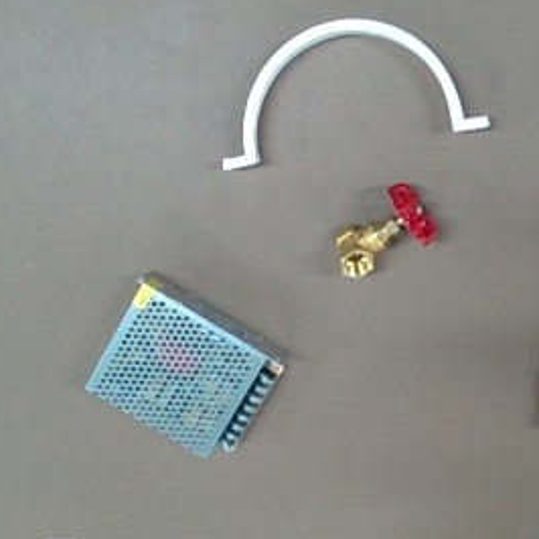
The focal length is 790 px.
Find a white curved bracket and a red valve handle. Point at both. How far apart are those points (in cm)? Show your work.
White curved bracket: at (341, 29), depth ≈ 57.1 cm
Red valve handle: at (408, 203), depth ≈ 56.9 cm
Offset across the image ≈ 13.6 cm
Depth offset = 57.1 - 56.9 = 0.2 cm
Straight-line distance = √(offset across the image² + depth offset²) = √(13.6² + 0.2²) = 13.6 cm
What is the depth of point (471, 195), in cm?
60.5
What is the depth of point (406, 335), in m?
0.63
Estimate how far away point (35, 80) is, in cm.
60.1
